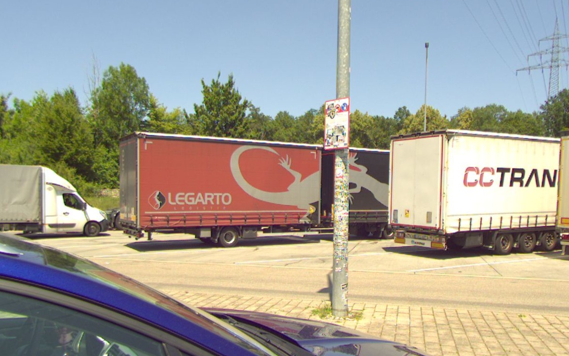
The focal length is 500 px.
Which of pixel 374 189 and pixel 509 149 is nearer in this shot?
pixel 509 149

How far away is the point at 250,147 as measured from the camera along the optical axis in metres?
19.5

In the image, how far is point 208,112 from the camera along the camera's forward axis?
4356 cm

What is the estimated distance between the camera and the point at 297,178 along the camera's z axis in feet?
67.9

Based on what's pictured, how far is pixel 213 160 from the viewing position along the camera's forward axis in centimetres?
1874

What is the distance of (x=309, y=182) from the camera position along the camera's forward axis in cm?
2100

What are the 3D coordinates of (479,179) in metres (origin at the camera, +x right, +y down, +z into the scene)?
(6.53, 0.06, 16.87)

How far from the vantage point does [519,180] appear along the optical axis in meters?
17.9

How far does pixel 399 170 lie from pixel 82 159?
27.3m

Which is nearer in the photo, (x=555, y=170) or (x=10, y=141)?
(x=555, y=170)

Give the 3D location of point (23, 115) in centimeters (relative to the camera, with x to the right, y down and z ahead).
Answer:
(-2205, -500, 4223)

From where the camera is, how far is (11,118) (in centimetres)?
4334

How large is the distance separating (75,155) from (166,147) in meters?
21.9

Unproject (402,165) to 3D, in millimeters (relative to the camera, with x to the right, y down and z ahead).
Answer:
(4080, -397, 17406)

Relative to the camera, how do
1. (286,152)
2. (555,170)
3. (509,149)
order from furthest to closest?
(286,152) > (509,149) > (555,170)

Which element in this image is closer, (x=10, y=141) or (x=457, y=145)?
(x=457, y=145)

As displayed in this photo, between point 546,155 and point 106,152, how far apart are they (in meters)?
33.0

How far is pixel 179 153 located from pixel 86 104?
34317 millimetres

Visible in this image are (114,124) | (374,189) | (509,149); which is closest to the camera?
(509,149)

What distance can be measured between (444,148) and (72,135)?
2925 cm

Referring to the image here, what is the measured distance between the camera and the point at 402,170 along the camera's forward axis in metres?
17.4

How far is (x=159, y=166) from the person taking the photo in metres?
17.7

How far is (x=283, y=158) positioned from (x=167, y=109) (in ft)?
89.3
